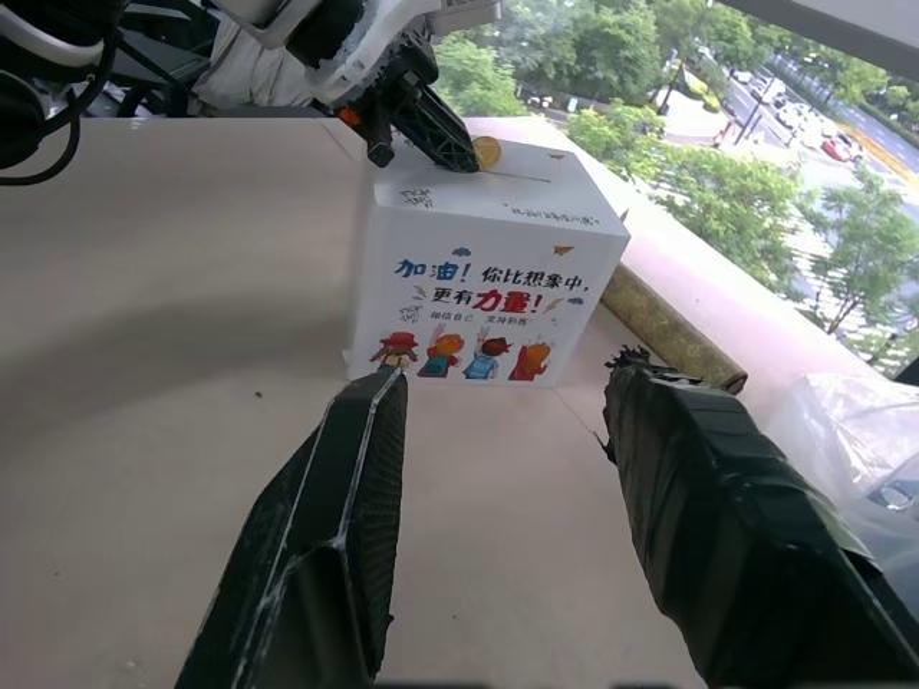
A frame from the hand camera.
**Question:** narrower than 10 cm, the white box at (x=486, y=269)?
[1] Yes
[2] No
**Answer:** [2]

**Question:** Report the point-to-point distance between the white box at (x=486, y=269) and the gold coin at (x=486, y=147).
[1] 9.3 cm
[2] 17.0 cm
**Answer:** [1]

